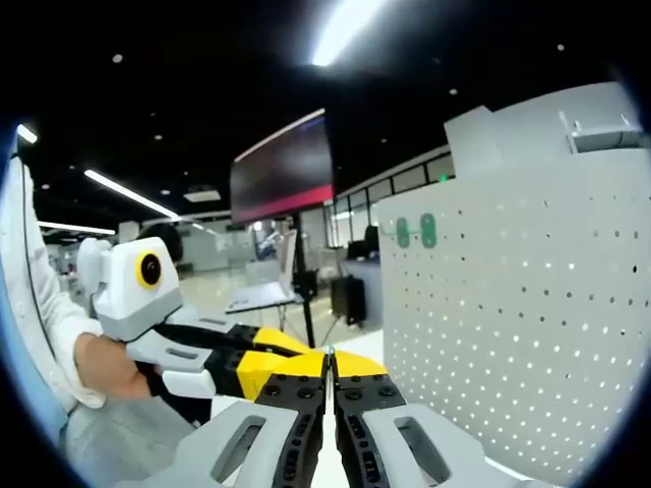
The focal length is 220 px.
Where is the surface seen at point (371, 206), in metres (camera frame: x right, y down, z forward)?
(0.997, -1.055, 4.947)

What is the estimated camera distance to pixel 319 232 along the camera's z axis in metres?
5.142

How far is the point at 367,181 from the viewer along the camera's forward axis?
4.961m

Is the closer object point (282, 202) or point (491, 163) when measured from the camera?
point (282, 202)

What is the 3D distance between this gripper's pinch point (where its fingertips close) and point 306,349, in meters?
0.028

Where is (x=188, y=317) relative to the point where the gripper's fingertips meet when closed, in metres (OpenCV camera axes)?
(-0.125, -0.002, 0.013)

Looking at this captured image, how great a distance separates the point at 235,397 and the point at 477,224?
0.256 meters

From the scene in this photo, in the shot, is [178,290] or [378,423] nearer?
[378,423]

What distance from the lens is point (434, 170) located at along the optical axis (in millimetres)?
3439

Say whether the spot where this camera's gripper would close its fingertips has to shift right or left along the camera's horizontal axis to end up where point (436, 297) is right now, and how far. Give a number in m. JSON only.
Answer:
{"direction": "right", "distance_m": 0.127}

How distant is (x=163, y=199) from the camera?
13.109 ft

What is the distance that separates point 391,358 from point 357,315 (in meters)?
2.289

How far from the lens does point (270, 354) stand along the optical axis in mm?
117

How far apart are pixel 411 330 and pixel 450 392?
4.65 inches

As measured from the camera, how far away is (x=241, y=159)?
2.888 feet

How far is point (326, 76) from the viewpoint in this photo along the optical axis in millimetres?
1653

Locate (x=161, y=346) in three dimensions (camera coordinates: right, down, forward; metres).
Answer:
(-0.111, 0.062, 0.099)

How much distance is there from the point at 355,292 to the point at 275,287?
1725mm

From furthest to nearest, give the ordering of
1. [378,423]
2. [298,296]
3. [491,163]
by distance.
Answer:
[491,163] → [298,296] → [378,423]

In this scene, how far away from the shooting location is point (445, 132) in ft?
8.776

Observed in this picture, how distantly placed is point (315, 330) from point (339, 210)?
3.722 metres

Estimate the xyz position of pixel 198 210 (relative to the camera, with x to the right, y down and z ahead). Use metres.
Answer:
(-3.425, -1.066, 4.835)

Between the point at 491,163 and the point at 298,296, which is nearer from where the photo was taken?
the point at 298,296

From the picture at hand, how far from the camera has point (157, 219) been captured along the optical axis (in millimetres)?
4474

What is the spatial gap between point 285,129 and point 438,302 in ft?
2.548

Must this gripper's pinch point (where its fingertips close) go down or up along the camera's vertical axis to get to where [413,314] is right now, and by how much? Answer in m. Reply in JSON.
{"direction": "down", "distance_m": 0.038}

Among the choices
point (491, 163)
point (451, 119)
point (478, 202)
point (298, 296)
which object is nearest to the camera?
point (478, 202)
